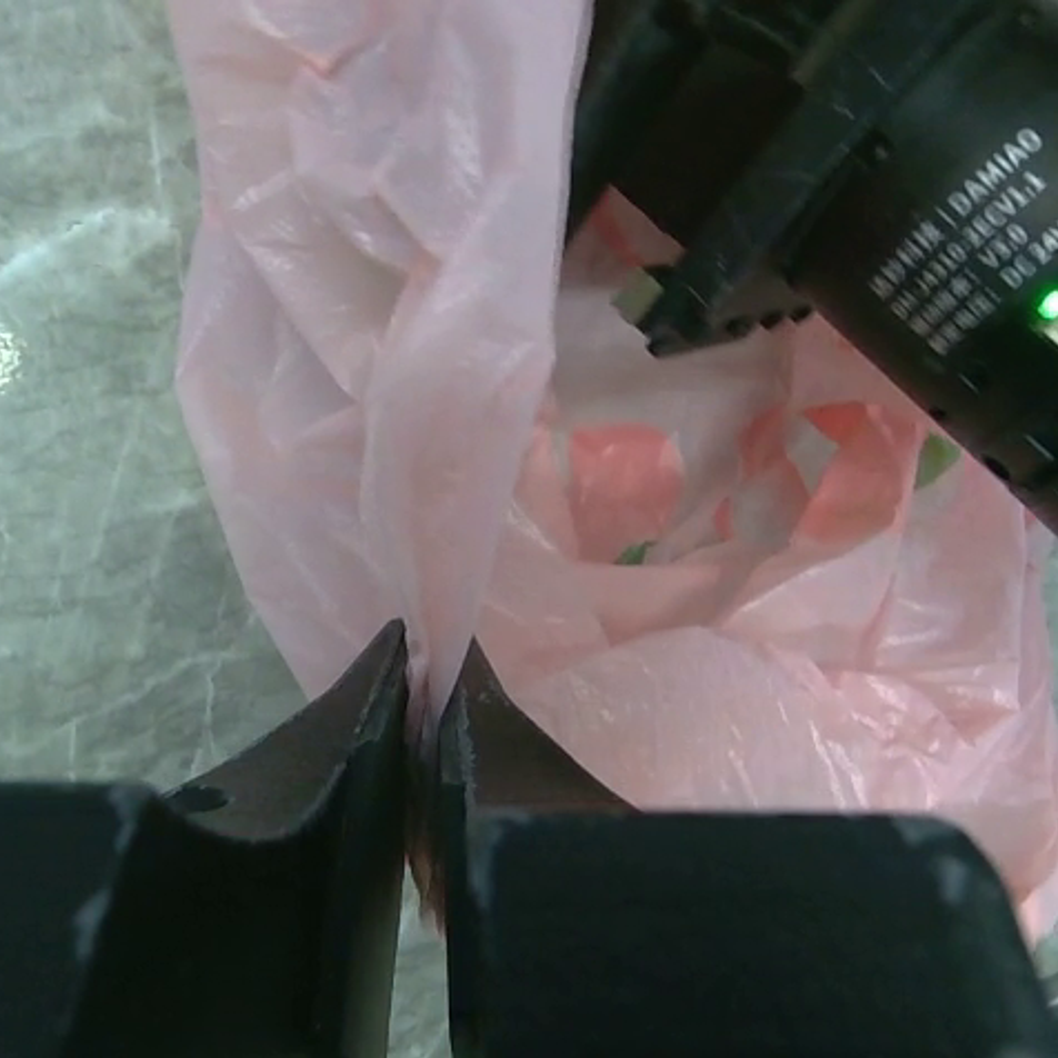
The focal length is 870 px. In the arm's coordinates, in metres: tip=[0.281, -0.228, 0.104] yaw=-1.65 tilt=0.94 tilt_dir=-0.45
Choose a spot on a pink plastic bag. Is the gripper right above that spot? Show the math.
Pink plastic bag: pixel (819, 639)
Going straight down, the gripper lands at: (321, 604)
Offset right in the image ≈ 0.143 m
Offset up in the image ≈ -0.014 m
Image right, in the arm's axes = (cos(yaw), sin(yaw)) = (cos(-1.65), sin(-1.65)) = (-0.079, -0.997)
Image up, in the arm's axes = (-sin(yaw), cos(yaw)) = (0.997, -0.079)
Move = offset right × image right + offset up × image up = 0.143 × (-0.079, -0.997) + (-0.014) × (0.997, -0.079) = (-0.025, -0.141) m
New position = tip + move = (0.281, -0.228) + (-0.025, -0.141) = (0.256, -0.369) m
Distance to move = √((-0.025)² + (-0.141)²) = 0.143 m
Lined up (within 0.02 m)? 0.143 ≥ 0.02, so no
